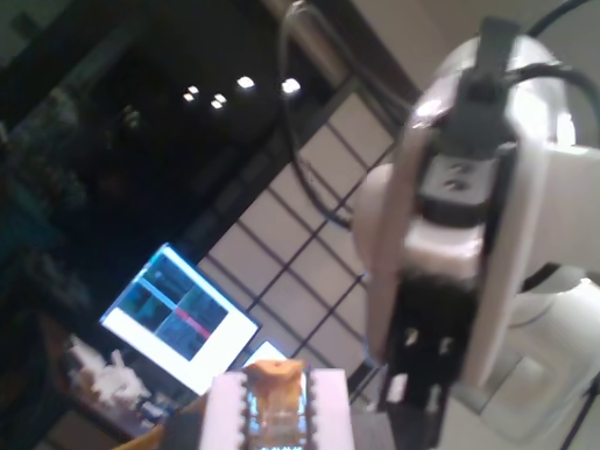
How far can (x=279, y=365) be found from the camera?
0.430 feet

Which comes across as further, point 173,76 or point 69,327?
point 173,76

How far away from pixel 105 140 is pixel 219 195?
0.480 meters

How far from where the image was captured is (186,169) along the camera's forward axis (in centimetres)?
277.5

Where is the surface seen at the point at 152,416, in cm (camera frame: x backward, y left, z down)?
(-215.0, 44.6, 57.8)

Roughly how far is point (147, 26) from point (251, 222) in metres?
0.812

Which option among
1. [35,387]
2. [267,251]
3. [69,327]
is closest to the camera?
[35,387]

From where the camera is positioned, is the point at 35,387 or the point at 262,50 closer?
the point at 35,387

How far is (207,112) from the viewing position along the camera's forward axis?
275.9 centimetres

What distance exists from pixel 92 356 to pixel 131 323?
16.1 cm

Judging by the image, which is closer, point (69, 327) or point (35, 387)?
point (35, 387)

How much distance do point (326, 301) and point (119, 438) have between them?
1024 millimetres

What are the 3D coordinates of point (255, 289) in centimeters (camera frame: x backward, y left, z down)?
(-262.3, 16.4, 23.9)

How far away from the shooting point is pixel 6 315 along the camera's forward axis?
8.275 ft

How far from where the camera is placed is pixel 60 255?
2.657 metres

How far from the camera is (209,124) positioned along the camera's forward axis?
2.768 meters

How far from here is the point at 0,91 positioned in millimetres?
2480

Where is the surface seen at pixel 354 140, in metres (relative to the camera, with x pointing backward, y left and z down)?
(-2.772, -0.214, -0.330)

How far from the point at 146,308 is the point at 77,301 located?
44.7 cm

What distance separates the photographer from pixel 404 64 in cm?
251.3

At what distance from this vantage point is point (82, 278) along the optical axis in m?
2.700

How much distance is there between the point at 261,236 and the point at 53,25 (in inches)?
41.04

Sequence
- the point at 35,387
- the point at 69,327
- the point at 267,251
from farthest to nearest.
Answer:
the point at 267,251 → the point at 69,327 → the point at 35,387
